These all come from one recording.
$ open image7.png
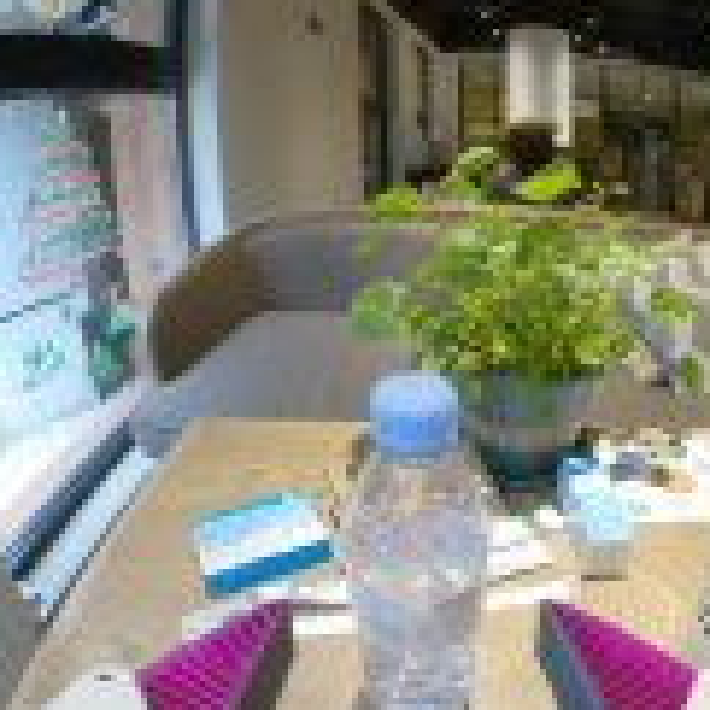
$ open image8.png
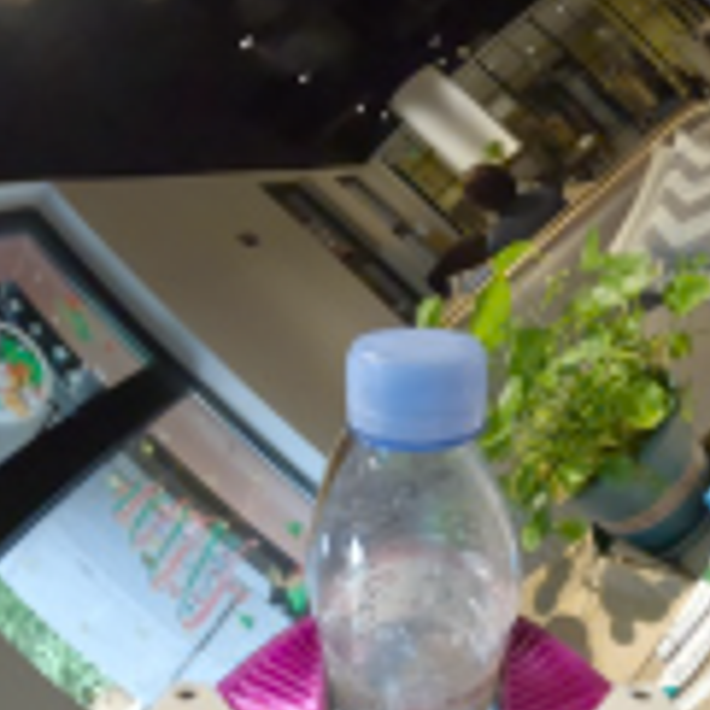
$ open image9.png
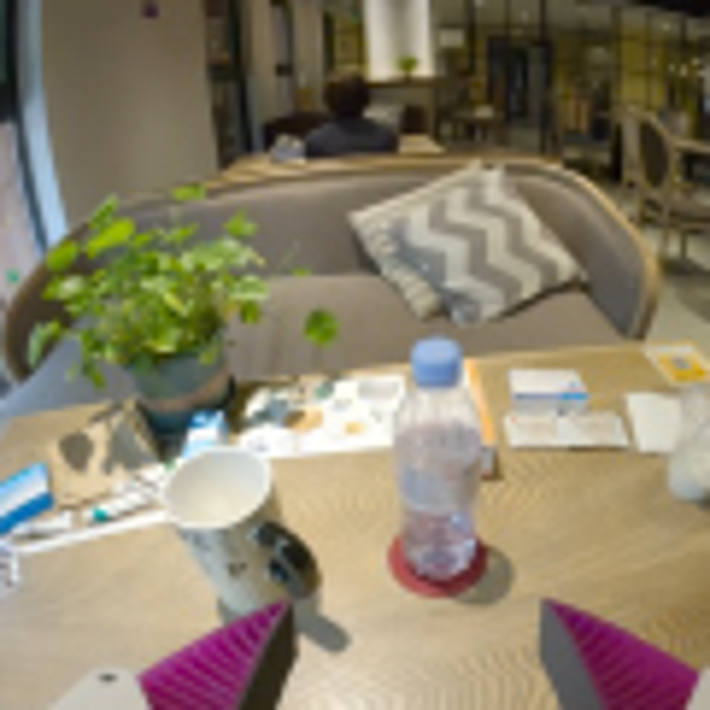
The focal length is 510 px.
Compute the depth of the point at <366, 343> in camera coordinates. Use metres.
1.22 m.

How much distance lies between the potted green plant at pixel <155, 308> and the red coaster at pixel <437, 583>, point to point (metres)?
0.41 m.

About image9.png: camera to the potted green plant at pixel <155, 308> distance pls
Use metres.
0.54 m.

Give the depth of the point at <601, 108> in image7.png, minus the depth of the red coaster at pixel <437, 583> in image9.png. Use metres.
4.61 m.

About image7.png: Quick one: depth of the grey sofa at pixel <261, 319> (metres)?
1.52 m.

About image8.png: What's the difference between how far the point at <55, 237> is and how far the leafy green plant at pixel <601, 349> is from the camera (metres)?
1.35 m.

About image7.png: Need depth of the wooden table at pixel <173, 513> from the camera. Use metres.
0.46 m.

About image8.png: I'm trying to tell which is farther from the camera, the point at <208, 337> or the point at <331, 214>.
The point at <331, 214>.

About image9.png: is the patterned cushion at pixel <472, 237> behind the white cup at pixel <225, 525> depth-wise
Yes.

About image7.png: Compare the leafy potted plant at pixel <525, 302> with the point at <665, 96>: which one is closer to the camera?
The leafy potted plant at pixel <525, 302>.

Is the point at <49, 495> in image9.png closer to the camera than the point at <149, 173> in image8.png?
Yes.

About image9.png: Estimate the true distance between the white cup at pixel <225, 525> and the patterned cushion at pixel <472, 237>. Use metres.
1.13 m.

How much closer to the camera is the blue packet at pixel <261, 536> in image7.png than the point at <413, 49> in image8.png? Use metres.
4.48 m.

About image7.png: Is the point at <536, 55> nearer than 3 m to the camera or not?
No.

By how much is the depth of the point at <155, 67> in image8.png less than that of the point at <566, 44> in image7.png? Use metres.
2.03 m.

